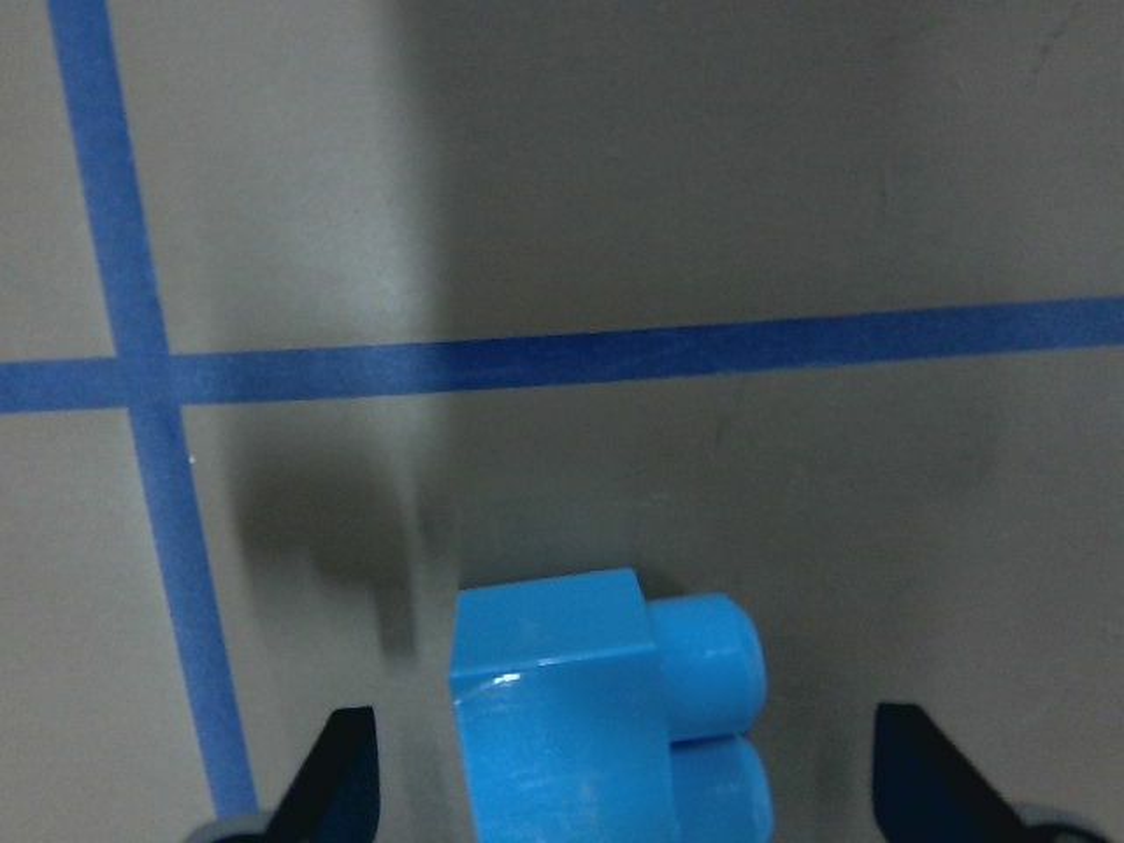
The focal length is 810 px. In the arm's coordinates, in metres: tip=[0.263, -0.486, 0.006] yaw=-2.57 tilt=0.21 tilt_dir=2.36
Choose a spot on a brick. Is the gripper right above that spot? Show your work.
Brick: at (589, 701)
Where the gripper would land: (629, 715)
Error right in the image ≈ -0.009 m
Error up in the image ≈ 0.020 m
Image right, in the arm's axes = (cos(yaw), sin(yaw)) = (cos(-2.57), sin(-2.57)) = (-0.841, -0.541)
Image up, in the arm's axes = (-sin(yaw), cos(yaw)) = (0.541, -0.841)
Move = error right × image right + error up × image up = -0.009 × (-0.841, -0.541) + 0.020 × (0.541, -0.841) = (0.018, -0.012) m
Goal = tip + move = (0.263, -0.486) + (0.018, -0.012) = (0.281, -0.498) m
Length of the move = √(0.018² + (-0.012)²) = 0.022 m
Lined up (within 0.02 m)? 0.022 ≥ 0.02, so no
